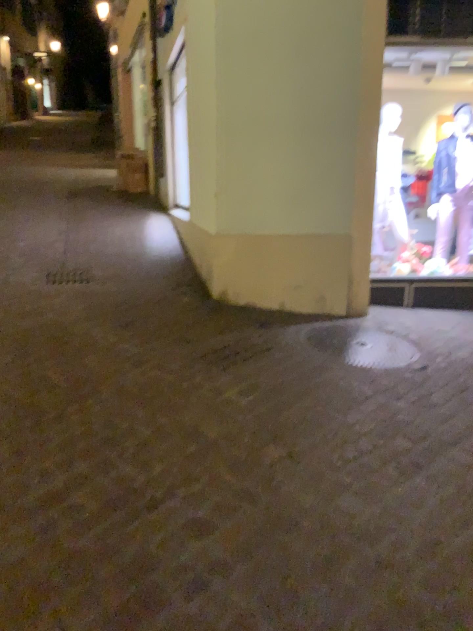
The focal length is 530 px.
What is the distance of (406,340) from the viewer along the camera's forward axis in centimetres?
364

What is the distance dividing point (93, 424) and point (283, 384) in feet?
3.34

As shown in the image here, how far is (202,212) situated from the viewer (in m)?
4.49

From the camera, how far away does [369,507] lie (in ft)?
6.31

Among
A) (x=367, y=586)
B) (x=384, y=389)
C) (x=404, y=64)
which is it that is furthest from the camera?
(x=404, y=64)

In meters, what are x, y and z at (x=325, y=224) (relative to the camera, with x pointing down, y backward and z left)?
(-0.64, -3.98, -0.68)

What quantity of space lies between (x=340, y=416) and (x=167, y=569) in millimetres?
1199

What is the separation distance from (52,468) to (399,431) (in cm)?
152

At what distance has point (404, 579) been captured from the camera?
5.31 feet

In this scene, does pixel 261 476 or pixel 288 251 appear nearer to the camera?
pixel 261 476

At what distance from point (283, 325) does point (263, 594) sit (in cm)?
232

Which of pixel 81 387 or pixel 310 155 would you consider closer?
pixel 81 387

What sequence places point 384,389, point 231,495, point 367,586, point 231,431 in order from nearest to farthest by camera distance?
1. point 367,586
2. point 231,495
3. point 231,431
4. point 384,389

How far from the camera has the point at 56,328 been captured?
11.2 ft

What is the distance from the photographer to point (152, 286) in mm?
4363

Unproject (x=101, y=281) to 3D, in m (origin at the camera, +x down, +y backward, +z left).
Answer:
(-0.23, -4.43, 1.13)

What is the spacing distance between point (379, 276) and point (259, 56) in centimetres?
209

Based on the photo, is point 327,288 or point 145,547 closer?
point 145,547

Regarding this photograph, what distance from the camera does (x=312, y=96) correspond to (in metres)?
3.76

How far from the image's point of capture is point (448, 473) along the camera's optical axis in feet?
7.01

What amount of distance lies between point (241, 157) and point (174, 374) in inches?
71.2

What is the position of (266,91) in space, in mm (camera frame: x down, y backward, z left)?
(-1546, -3754, -217)

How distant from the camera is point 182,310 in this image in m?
3.84
